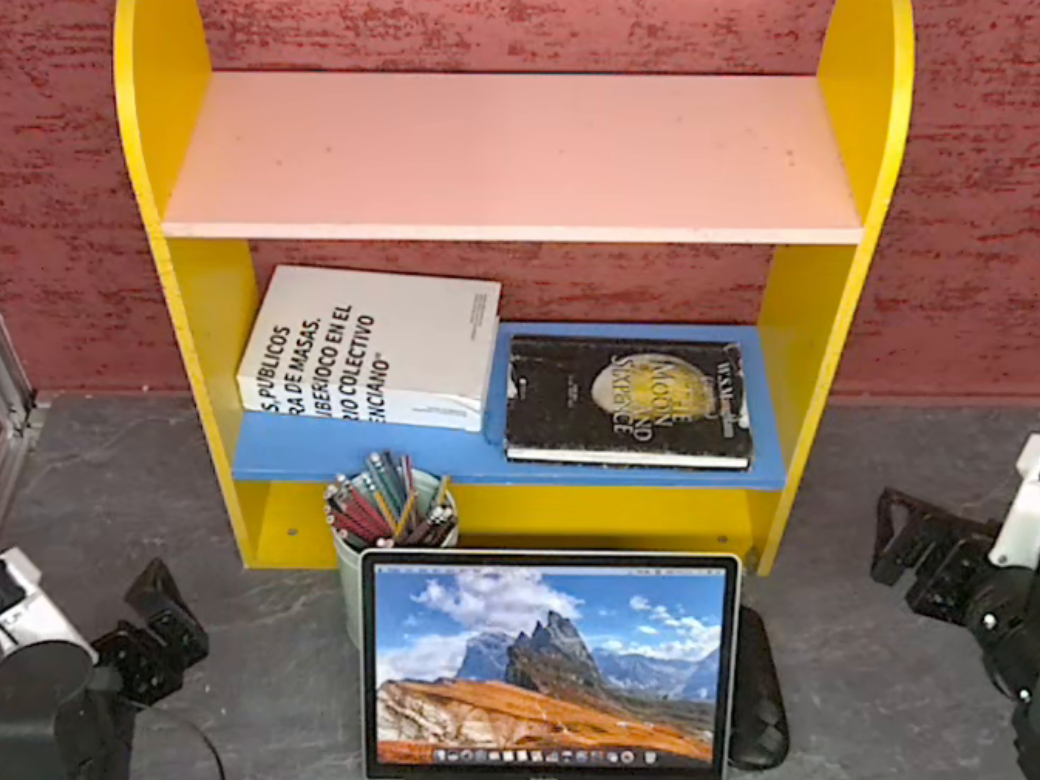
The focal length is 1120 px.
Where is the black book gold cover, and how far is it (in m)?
(572, 402), 1.011 m
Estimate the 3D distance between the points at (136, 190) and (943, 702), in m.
0.796
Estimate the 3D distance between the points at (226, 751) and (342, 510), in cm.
23.6
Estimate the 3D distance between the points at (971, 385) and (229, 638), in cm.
85.1
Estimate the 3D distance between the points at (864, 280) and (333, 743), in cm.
57.6
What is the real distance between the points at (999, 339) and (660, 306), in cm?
37.6
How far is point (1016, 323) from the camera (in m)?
1.193
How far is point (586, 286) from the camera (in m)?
1.152
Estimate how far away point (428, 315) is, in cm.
104.4
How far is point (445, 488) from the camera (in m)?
0.951
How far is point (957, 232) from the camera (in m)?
1.100
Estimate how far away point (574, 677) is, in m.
0.912
